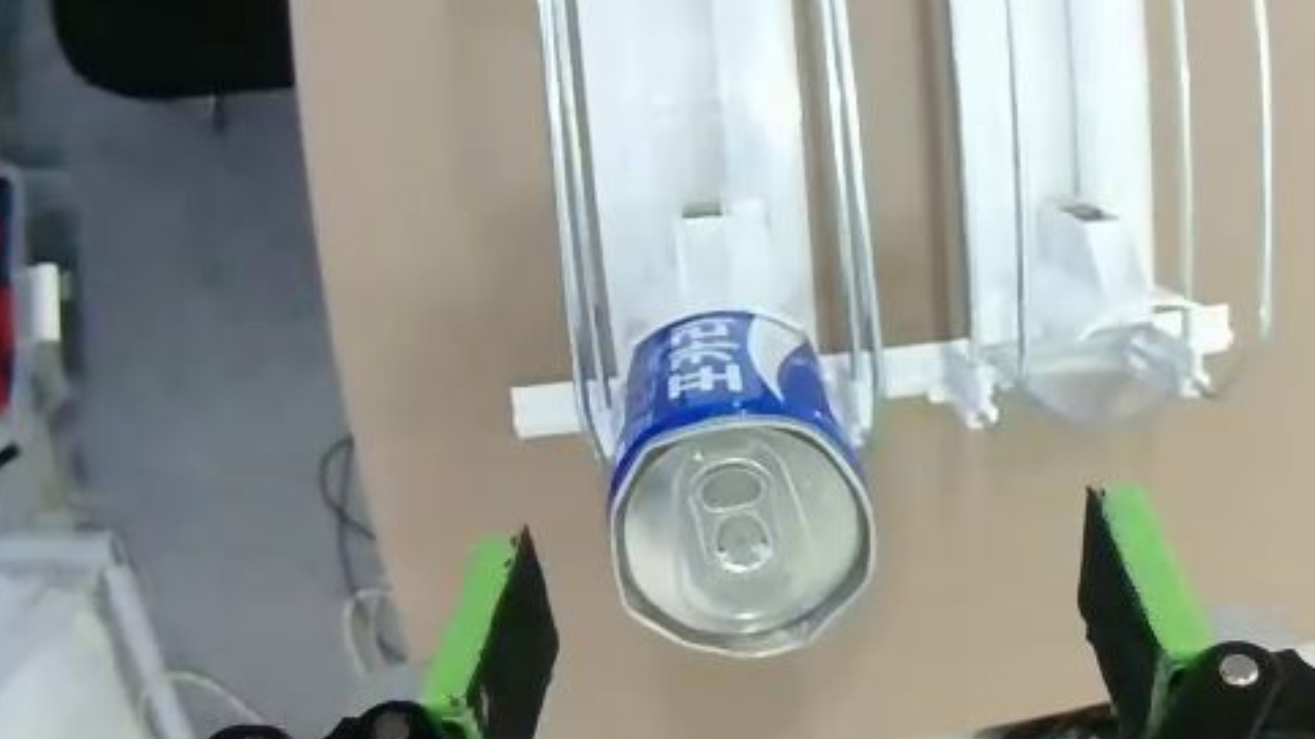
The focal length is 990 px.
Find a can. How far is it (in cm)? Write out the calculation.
Location: (743, 511)
Endpoints: (612, 484), (863, 484)
Span in pixels = 863 − 612 = 251 px
True span ≈ 4.6 cm
Depth = focal length × true span / span in pixels = 990 × 4.6 / 251 = 18.1 cm
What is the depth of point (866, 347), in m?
0.32
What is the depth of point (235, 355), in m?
1.20
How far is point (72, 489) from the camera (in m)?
1.21
